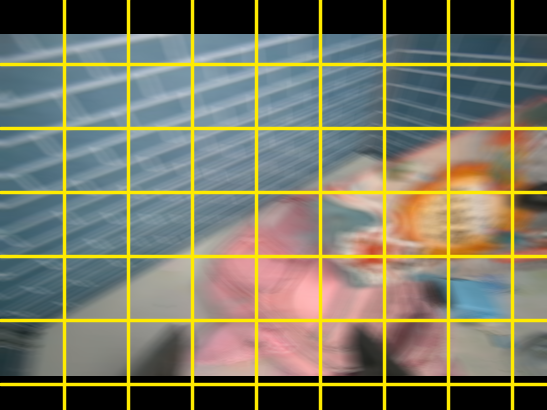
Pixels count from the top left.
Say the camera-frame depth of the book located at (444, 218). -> 216 millimetres
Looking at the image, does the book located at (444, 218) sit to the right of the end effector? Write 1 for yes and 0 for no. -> 1
